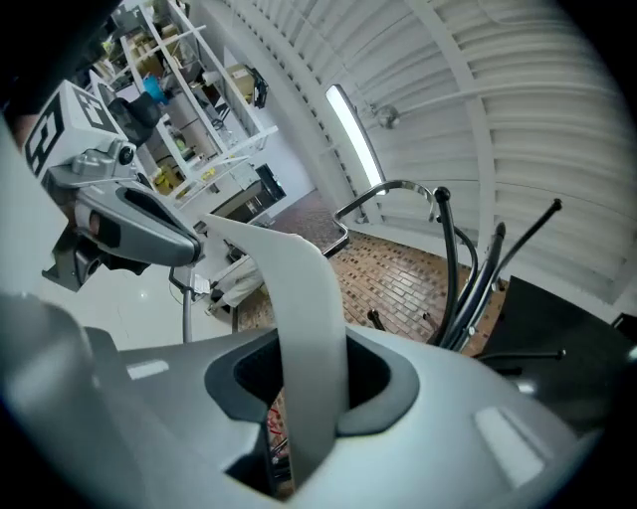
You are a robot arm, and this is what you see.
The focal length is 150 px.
Between pixel column 389, row 208 and pixel column 298, row 227, the lens is nearest to pixel column 389, row 208.
Pixel column 391, row 234 lies at roughly 1.81 metres from the camera.
Of pixel column 246, row 126 and pixel column 338, row 167, the shallower in depth is pixel column 246, row 126.
From the camera's viewpoint, the closer of pixel column 188, row 169 and pixel column 209, row 154 is pixel column 188, row 169.
